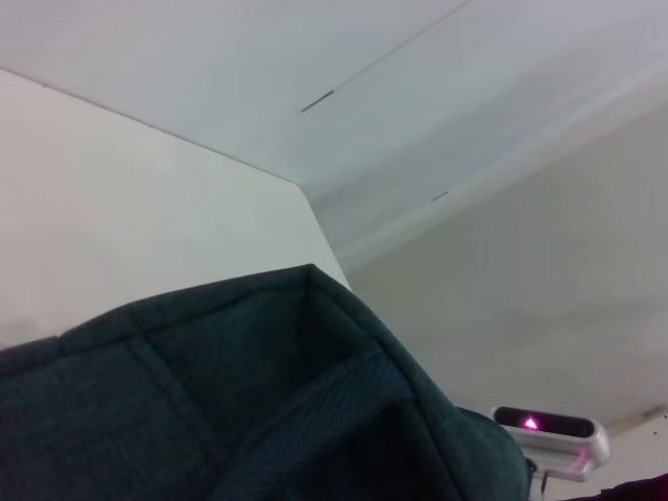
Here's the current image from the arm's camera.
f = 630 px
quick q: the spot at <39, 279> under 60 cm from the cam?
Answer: Yes.
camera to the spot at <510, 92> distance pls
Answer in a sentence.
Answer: From the lens, the spot at <510, 92> is about 93.6 cm away.
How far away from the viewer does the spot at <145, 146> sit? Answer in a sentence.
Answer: The camera is separated from the spot at <145, 146> by 58.6 cm.
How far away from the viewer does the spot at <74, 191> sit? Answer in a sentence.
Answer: Judging by eye, the spot at <74, 191> is 45.6 cm from the camera.
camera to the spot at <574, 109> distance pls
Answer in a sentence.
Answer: Relative to the camera, the spot at <574, 109> sits at a depth of 116.9 cm.
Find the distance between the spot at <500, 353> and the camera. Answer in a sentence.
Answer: The z-distance from the camera to the spot at <500, 353> is 160.2 cm.
